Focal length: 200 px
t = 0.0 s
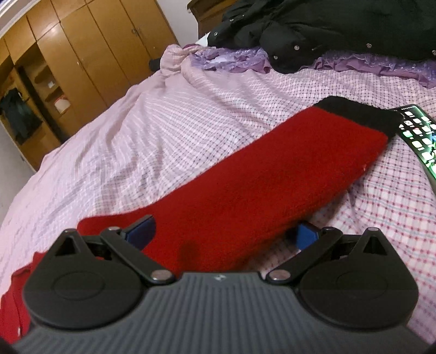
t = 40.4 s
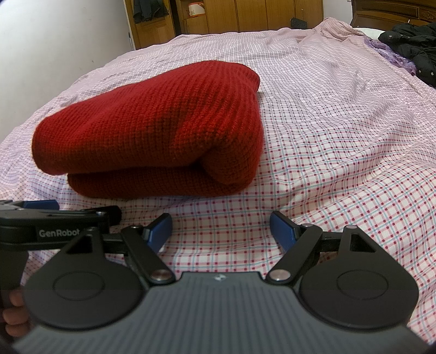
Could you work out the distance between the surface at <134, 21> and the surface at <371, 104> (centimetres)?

Estimated: 343.4 cm.

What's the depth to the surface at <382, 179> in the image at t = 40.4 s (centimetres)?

It's 14.0 cm away.

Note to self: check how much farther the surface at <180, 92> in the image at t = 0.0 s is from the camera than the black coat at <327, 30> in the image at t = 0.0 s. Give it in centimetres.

The gap is 19.8 cm.

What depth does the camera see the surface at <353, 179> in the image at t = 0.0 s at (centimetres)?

Close to 12.9 cm.

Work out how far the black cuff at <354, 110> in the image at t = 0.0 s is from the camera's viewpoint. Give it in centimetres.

Maybe 17.2 cm.

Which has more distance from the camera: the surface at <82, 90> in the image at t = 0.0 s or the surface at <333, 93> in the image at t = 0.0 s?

The surface at <82, 90> in the image at t = 0.0 s is deeper.

